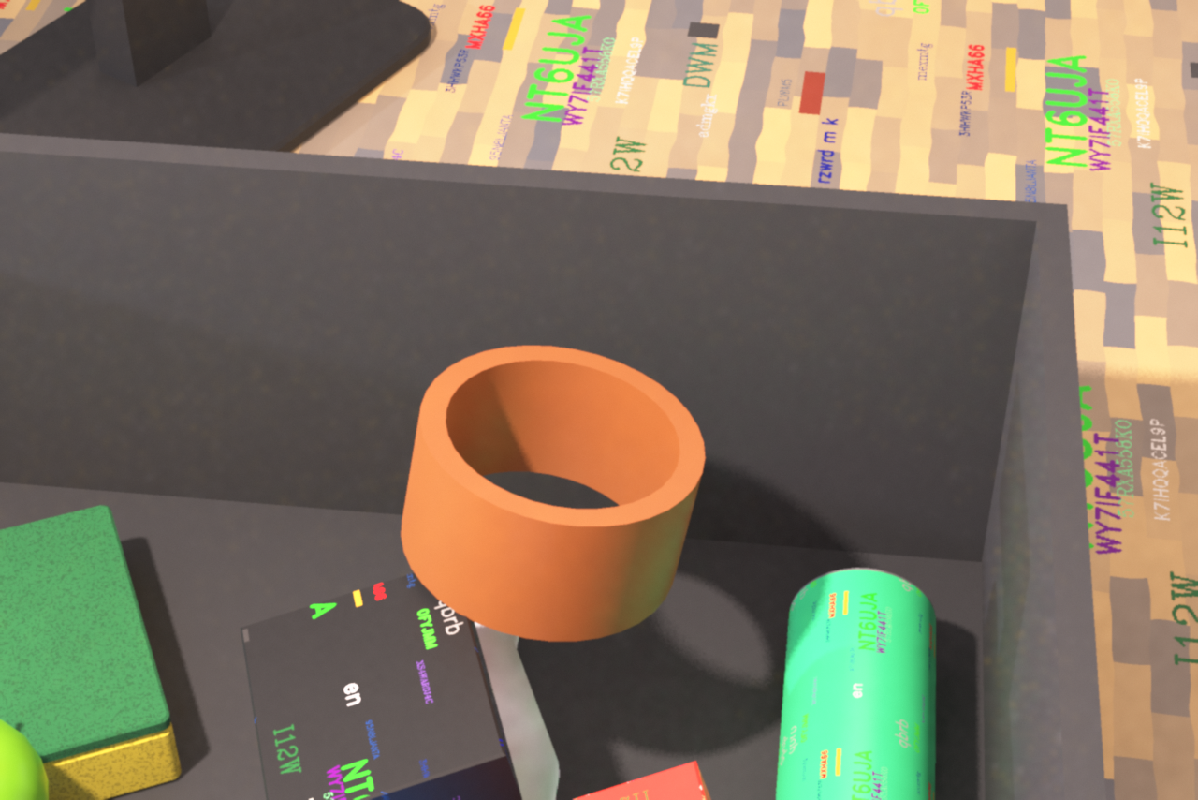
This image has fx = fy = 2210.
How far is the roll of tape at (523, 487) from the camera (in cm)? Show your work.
Physical span ≈ 8.9 cm
Edge pixels: (412, 461), (687, 526)
Span in the image = √((687 - 412)² + (526 - 461)²) = 283 px
Distance from the camera = focal length · physical span / span in the image = 2210 · 8.9 / 283 = 69.5 cm
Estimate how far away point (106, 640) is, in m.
0.789
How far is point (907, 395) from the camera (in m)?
0.809
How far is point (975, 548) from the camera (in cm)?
85.7
